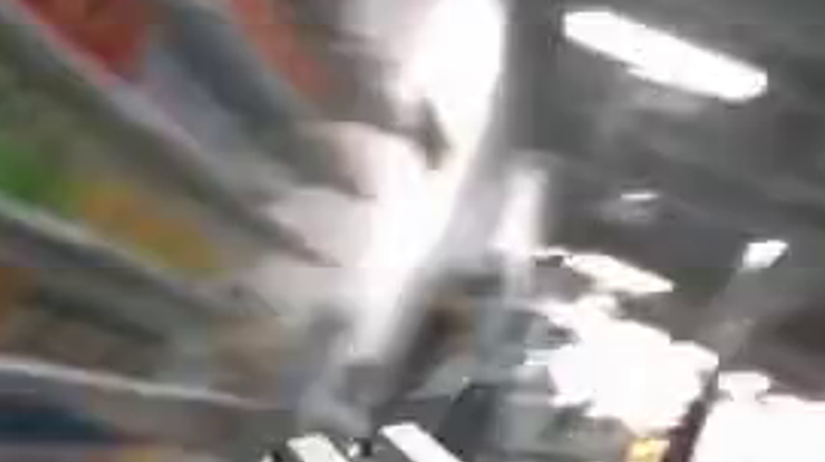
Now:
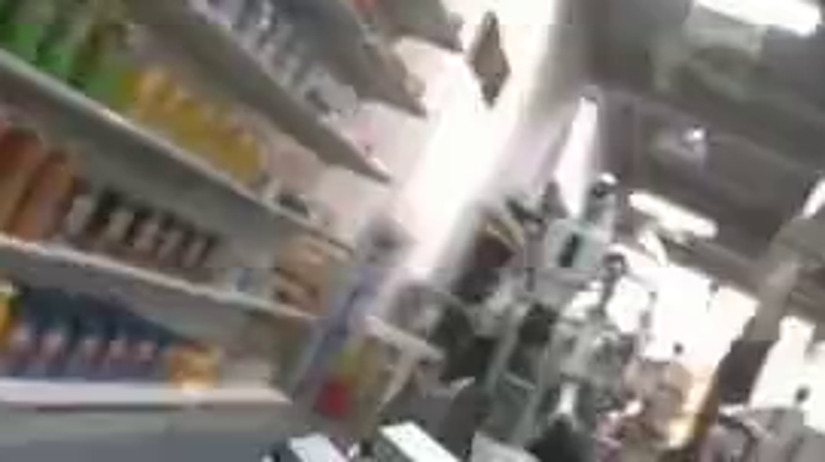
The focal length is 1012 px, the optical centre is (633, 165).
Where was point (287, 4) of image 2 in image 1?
[229, 103]
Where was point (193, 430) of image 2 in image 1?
out of view
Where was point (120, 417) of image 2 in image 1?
out of view
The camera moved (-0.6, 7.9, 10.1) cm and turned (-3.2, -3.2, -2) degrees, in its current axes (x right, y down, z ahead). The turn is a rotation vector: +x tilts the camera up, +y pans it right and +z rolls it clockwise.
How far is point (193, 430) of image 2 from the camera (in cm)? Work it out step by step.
In image 1: out of view, so can't triangulate
Depth by eye ~ 387.1 cm
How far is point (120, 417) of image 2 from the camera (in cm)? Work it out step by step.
In image 1: out of view, so can't triangulate
Depth by eye ~ 320.5 cm
